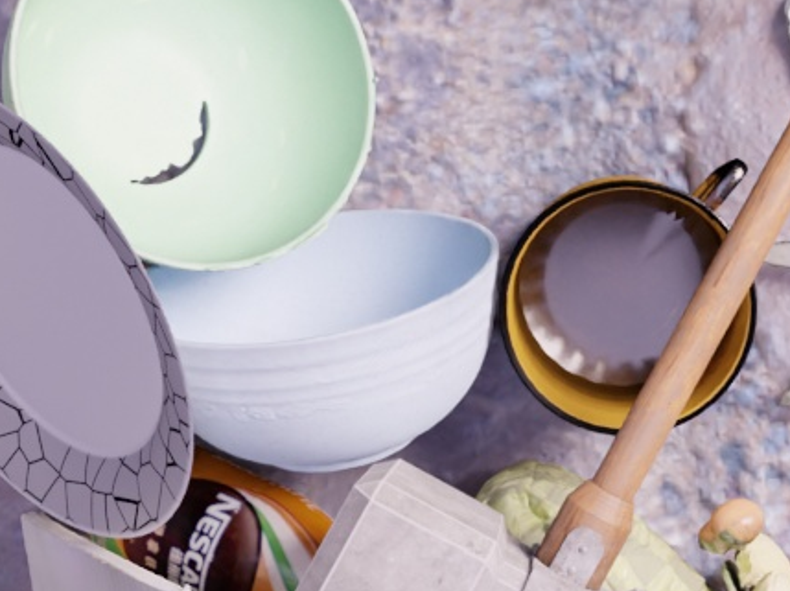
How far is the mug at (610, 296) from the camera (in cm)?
70.5
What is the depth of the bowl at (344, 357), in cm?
68.2
